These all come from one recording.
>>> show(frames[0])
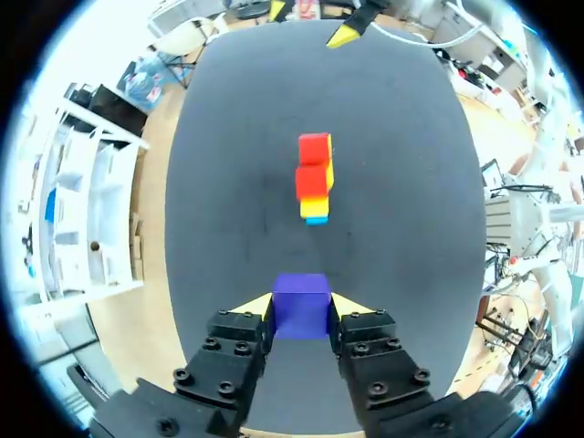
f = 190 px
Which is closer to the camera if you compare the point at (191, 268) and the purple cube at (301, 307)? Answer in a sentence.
The nearer one is the purple cube at (301, 307).

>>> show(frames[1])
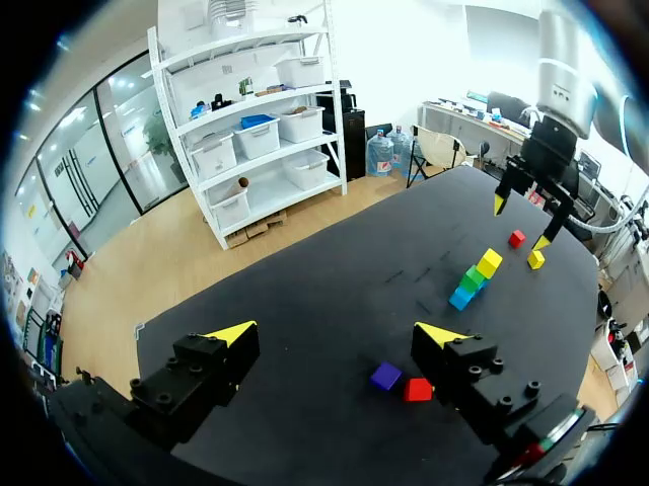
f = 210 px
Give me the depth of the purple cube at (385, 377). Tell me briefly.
8.9 inches, roughly.

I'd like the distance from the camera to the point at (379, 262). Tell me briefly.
Somewhere near 15.4 inches.

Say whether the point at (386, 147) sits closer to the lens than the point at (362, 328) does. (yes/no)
no

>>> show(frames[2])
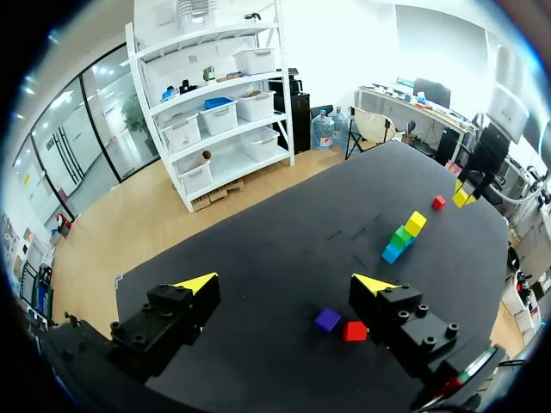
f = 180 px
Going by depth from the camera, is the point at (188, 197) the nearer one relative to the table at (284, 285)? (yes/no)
no

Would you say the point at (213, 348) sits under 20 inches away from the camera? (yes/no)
yes

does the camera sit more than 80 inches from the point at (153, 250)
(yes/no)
no

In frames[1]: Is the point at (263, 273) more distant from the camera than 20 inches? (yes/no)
no

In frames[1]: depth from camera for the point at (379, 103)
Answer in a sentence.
Its depth is about 77.3 inches.

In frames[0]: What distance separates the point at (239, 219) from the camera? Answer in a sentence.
I'd say 12.1 inches.

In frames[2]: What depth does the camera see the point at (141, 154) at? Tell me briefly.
Depth: 91.5 inches.

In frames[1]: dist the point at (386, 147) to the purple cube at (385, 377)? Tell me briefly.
approx 78.7 inches

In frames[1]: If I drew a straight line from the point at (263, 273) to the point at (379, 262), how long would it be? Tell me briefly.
8.7 inches

